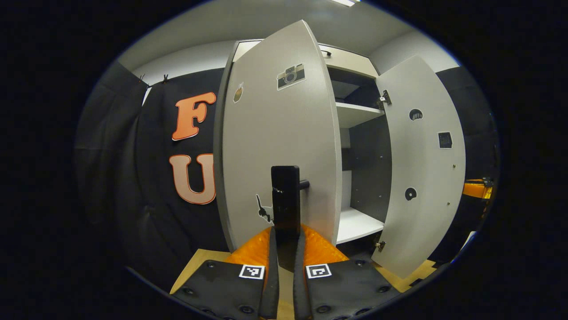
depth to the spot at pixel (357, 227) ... 38.8 cm
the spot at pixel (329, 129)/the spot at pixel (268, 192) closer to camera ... the spot at pixel (329, 129)
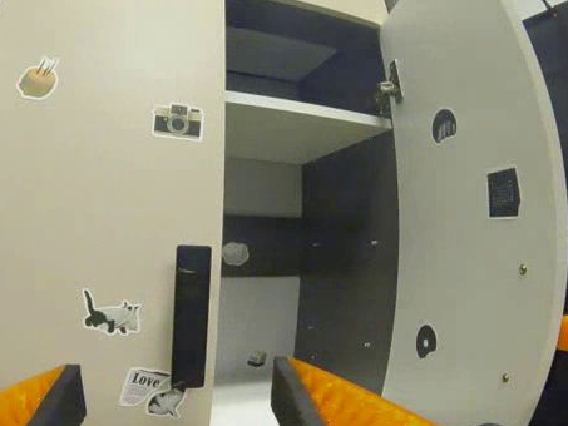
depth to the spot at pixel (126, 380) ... 31.6 cm
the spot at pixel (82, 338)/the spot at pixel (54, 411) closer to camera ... the spot at pixel (54, 411)
